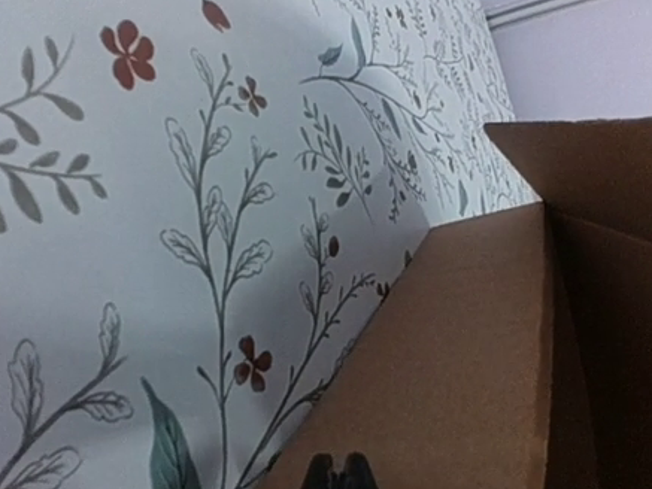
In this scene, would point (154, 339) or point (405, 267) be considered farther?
point (405, 267)

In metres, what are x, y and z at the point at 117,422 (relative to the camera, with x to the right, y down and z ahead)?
(-0.039, 0.033, 0.086)

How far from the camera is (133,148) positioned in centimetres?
10.2

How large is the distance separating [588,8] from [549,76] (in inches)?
5.69

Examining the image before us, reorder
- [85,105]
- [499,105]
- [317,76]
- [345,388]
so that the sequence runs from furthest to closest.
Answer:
[499,105] → [317,76] → [345,388] → [85,105]

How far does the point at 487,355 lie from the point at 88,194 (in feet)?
0.340

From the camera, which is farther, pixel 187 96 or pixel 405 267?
pixel 405 267

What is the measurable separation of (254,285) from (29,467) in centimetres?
7.3

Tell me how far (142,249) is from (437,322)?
0.097 meters

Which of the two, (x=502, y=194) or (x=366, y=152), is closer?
(x=366, y=152)

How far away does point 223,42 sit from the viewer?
0.135 meters

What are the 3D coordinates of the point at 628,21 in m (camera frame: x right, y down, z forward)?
(0.499, -0.361, 0.678)

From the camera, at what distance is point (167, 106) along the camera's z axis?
0.112 metres

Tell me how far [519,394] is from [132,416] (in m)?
0.083

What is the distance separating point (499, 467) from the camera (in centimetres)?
8.8

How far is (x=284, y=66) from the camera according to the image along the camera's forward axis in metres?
0.162

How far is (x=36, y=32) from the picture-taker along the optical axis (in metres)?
0.082

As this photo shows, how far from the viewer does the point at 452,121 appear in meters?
0.350

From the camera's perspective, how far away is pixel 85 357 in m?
0.083

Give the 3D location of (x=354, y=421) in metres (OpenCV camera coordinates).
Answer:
(0.007, 0.045, 0.124)

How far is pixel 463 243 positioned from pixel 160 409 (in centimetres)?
16.1

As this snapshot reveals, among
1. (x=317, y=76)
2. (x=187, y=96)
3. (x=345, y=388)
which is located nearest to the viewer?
(x=187, y=96)

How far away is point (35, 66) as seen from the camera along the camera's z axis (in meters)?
0.082
